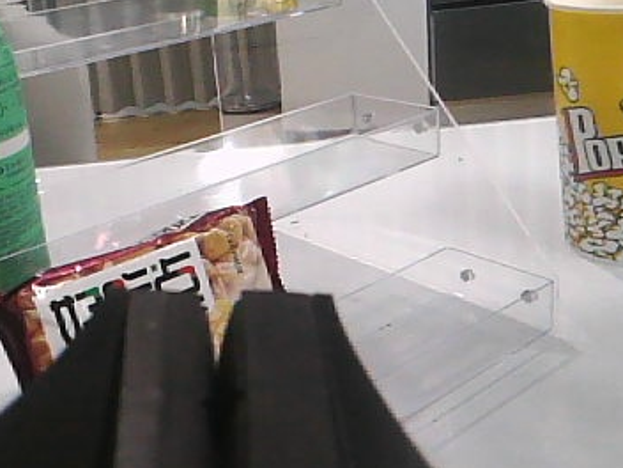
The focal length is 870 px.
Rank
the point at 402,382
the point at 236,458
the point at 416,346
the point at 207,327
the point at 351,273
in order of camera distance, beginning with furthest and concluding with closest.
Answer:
the point at 351,273
the point at 416,346
the point at 402,382
the point at 207,327
the point at 236,458

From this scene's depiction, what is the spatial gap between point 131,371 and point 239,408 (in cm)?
1.4

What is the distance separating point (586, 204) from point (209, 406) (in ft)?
1.843

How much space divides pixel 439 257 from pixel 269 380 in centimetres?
55.9

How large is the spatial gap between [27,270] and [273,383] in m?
0.304

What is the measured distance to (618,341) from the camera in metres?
0.533

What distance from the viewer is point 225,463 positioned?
8.5cm

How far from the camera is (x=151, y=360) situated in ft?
0.325

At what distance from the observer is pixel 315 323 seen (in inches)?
4.29

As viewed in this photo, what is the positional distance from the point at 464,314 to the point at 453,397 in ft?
0.306

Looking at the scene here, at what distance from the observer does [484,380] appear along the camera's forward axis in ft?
1.647

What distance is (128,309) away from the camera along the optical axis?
0.359 ft

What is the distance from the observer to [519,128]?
0.924 meters

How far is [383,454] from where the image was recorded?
0.087 m

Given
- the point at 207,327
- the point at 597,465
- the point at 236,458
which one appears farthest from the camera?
the point at 597,465

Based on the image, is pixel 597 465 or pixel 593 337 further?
pixel 593 337

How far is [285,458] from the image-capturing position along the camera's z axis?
3.25 inches

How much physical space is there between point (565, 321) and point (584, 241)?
0.098 meters

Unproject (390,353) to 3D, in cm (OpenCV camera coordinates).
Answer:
(4.6, 7.0, 53.1)

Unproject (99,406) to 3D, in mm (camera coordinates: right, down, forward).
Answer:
(-21, 17, 88)

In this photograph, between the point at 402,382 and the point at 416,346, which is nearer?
the point at 402,382

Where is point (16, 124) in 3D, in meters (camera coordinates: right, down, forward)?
(-0.127, -0.047, 0.364)

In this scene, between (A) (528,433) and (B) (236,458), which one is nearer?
(B) (236,458)
